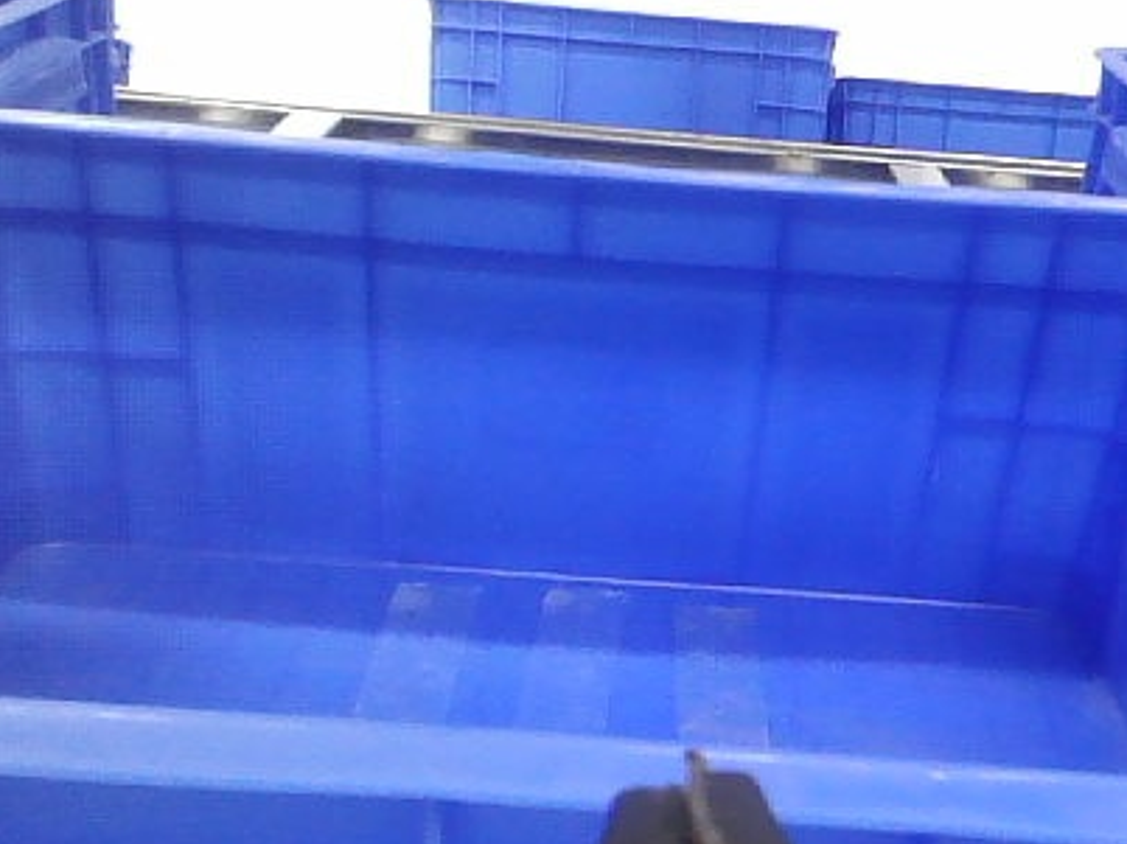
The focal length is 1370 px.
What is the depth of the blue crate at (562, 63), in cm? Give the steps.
Actual size ≈ 32.7 cm
Opposite edges: (434, 53), (828, 86)
Apparent size = √((828 - 434)² + (86 - 53)²) = 395 px
Distance = focal length × actual size / apparent size = 1370 × 32.7 / 395 = 113.4 cm
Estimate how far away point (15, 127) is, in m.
0.43
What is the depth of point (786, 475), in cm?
47.4
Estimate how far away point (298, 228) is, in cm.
43.7
